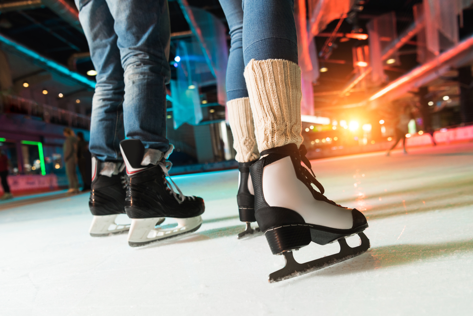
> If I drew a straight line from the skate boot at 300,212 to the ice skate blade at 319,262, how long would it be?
4 inches.
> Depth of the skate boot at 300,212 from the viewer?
26 inches.
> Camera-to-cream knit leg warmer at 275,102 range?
27 inches.
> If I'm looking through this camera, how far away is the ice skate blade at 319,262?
25 inches.
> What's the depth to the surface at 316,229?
26 inches.
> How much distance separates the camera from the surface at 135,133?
40 inches.
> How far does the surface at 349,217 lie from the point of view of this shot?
27 inches.
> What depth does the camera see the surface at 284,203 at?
26 inches.
